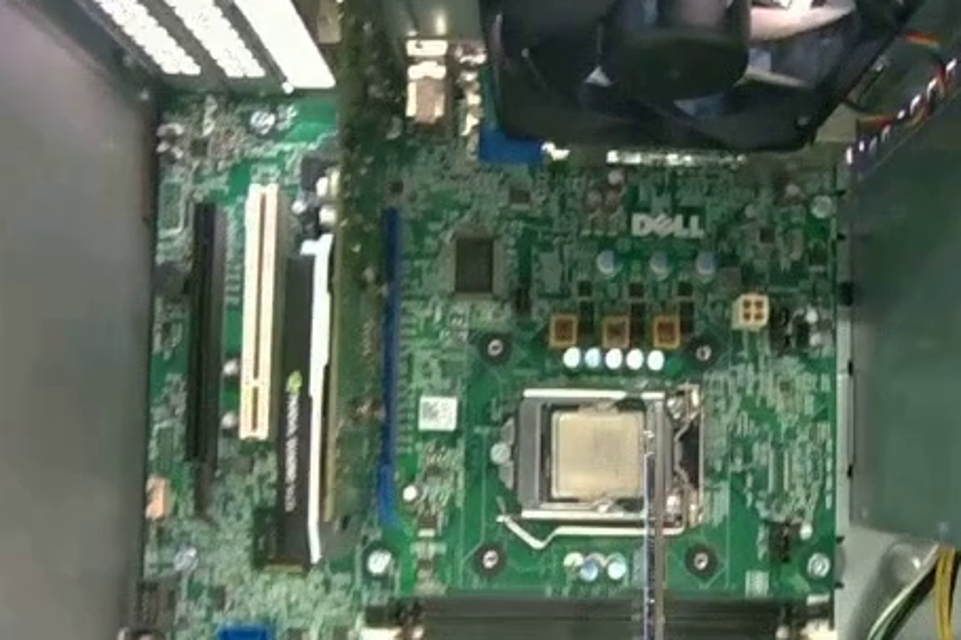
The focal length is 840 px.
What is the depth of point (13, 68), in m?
0.220
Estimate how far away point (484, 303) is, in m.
0.299
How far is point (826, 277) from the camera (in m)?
0.308
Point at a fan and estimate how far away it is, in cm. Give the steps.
Location: (674, 39)
Edges: (486, 32), (898, 32)
Apparent size = 898 − 486 = 412 px
Real size ≈ 9.4 cm
Distance from the camera = focal length × real size / apparent size = 840 × 9.4 / 412 = 19.2 cm
